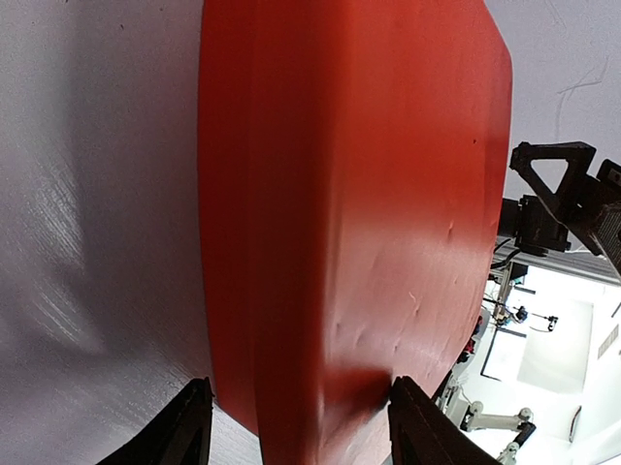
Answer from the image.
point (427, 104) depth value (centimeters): 7.3
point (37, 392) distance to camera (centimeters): 6.1
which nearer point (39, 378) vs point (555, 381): point (39, 378)
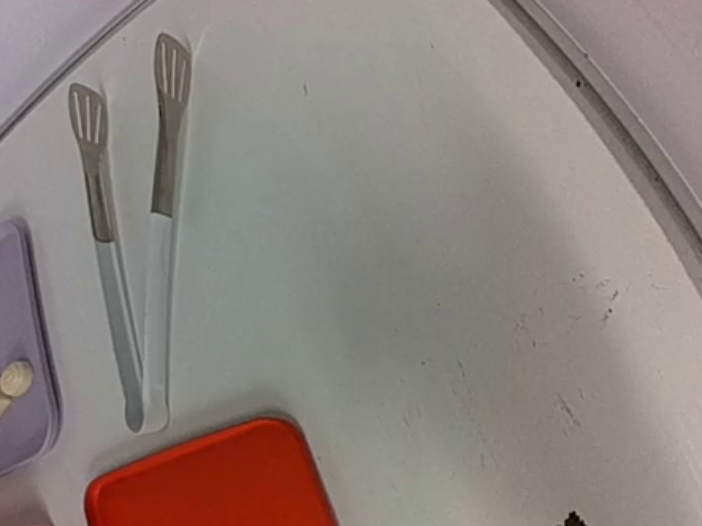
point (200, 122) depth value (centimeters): 38.3
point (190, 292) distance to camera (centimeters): 35.2
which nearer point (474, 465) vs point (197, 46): point (474, 465)
